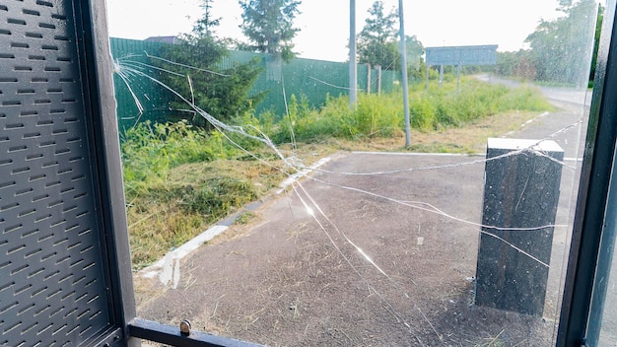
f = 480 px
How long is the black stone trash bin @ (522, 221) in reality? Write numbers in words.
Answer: Seventy centimetres
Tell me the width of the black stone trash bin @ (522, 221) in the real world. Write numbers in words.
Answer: Twenty-eight centimetres
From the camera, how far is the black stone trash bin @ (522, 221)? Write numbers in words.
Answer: One hundred ninety-six centimetres
